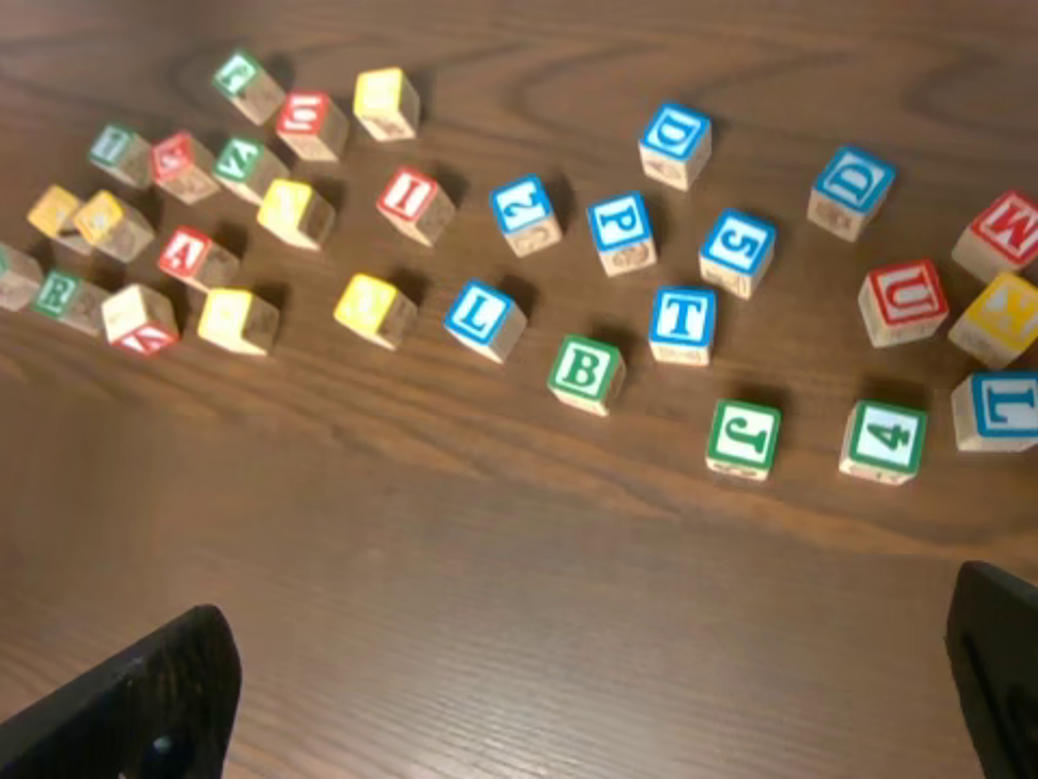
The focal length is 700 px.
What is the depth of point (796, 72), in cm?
41.3
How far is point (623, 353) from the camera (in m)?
0.39
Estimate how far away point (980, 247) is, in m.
0.34
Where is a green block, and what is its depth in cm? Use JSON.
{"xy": [241, 68], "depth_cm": 47.0}
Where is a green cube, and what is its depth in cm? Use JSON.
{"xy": [740, 451], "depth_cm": 33.0}
